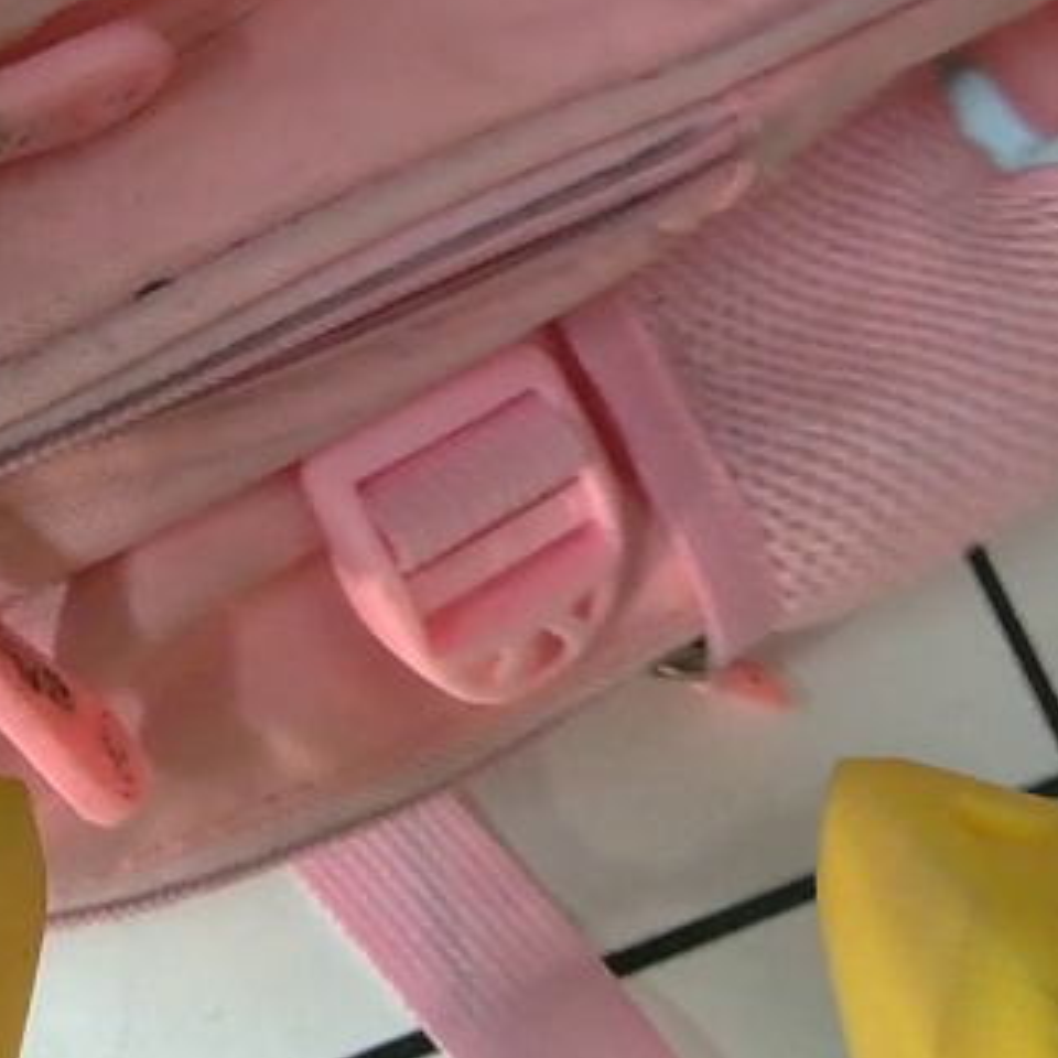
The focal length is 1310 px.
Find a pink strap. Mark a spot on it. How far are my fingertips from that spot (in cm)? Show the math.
Where the fingertips would meet: at (421, 839), depth ≈ 9.3 cm
Pink strap: at (428, 891), depth ≈ 19.1 cm
Ahead = object depth − fingertip depth = 19.1 − 9.3 = 9.8 cm
Right of the fingertips ≈ 0.3 cm
Down from the fingertips ≈ 4.4 cm
Total distance = √(ahead² + right² + down²) = √(9.8² + 0.3² + 4.4²) = 10.7 cm
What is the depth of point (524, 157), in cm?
13.3
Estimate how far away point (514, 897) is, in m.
0.190
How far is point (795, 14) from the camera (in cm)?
14.9
